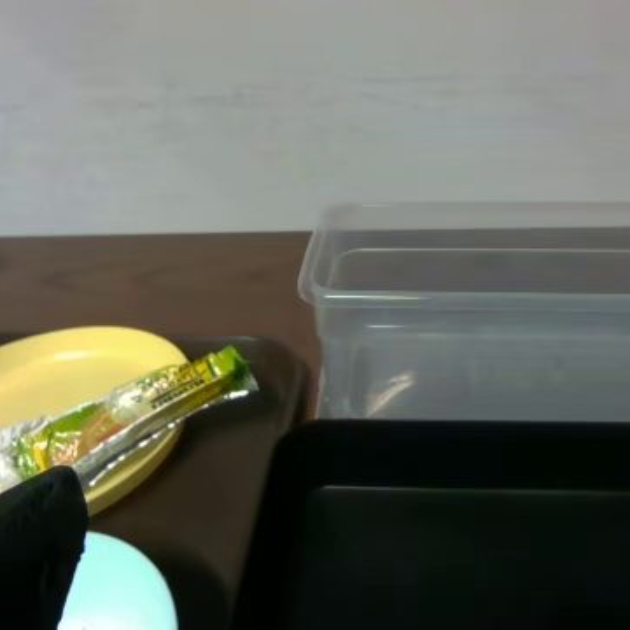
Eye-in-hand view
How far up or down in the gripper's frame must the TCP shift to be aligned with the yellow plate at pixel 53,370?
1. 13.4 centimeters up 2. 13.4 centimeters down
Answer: 2
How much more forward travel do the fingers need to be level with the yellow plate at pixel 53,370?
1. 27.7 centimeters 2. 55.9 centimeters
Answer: 1
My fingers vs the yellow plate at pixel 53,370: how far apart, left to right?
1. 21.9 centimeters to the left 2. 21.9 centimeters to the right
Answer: 1
